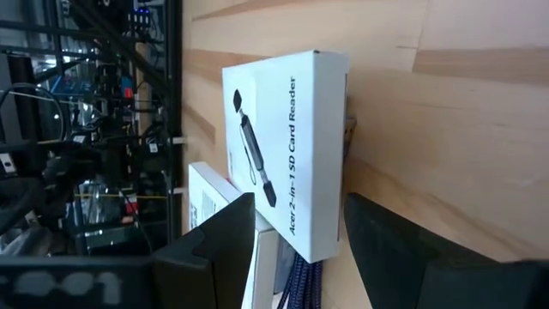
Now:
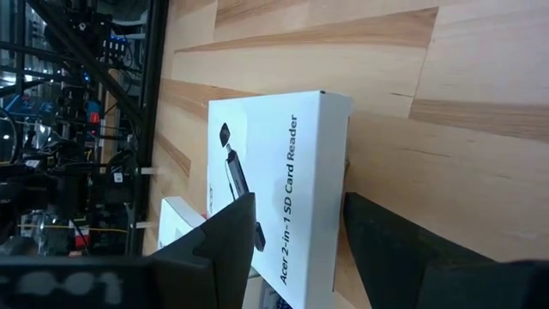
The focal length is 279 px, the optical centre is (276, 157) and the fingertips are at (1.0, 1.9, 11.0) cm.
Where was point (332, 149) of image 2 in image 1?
[329, 108]
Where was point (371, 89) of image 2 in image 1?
[375, 45]
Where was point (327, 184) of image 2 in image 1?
[325, 141]
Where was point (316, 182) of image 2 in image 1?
[315, 140]
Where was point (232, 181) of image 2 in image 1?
[247, 144]
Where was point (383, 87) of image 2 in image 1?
[388, 41]
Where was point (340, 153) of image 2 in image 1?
[338, 111]
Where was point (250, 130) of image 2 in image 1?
[258, 94]
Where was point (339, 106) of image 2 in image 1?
[334, 65]
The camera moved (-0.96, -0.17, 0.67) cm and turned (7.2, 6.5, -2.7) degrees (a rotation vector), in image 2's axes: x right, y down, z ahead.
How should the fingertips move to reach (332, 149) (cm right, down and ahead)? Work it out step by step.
Same point in image 1: (329, 108)
Lens distortion: small
With the camera's turn undone = (329, 108) rotated by (-7.2, -6.5, 2.7) degrees = (298, 146)
Parallax in x = 298 - 332 = -34 px
Pixels from centre = 298 - 276 = 22 px
Depth = (focal length * move right - pixels from centre * move ahead) / parallax = (279 * (-0.96) - 22 * 0.67) / (-34) = (-267.84 - 14.74) / (-34) = -282.58 / (-34) = 8.3 cm
Right of the camera = (x - centre x) * depth / focal length = (332 - 276) * 8.3 / 279 = 1.7 cm
Down from the camera = (y - centre y) * depth / focal length = (149 - 157) * 8.3 / 279 = -0.2 cm
From the fingertips = (right, down, depth) - fingertips = (1.7, -0.2, 8.3) - (1.0, 1.9, 11.0) = (0.7, -2.1, -2.7) cm
Between the fingers? no
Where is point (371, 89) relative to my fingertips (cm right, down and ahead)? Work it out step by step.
Same point in image 1: (375, 45)
Lens distortion: small
With the camera's turn undone = (375, 45) rotated by (-7.2, -6.5, 2.7) degrees = (341, 91)
Parallax in x = 341 - 371 = -30 px
Pixels from centre = 341 - 276 = 65 px
Depth = (focal length * move right - pixels from centre * move ahead) / parallax = (279 * (-0.96) - 65 * 0.67) / (-30) = (-267.84 - 43.55) / (-30) = -311.39 / (-30) = 10.4 cm
Right of the camera = (x - centre x) * depth / focal length = (371 - 276) * 10.4 / 279 = 3.5 cm
Down from the camera = (y - centre y) * depth / focal length = (89 - 157) * 10.4 / 279 = -2.5 cm
From the fingertips = (right, down, depth) - fingertips = (3.5, -2.5, 10.4) - (1.0, 1.9, 11.0) = (2.5, -4.4, -0.6) cm
Between the fingers? no
